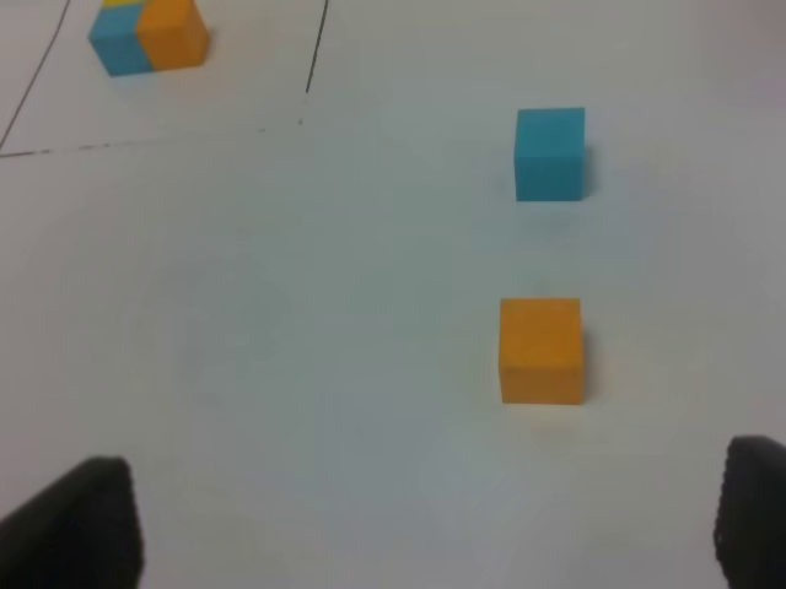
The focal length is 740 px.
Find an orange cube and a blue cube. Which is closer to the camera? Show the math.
Orange cube: pixel (540, 349), depth ≈ 36.0 cm
Blue cube: pixel (550, 152), depth ≈ 43.4 cm
Comparison: 36.0 < 43.4
Closer: orange cube
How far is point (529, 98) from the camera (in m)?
0.526
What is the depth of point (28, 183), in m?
0.559
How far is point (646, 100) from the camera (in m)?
0.507
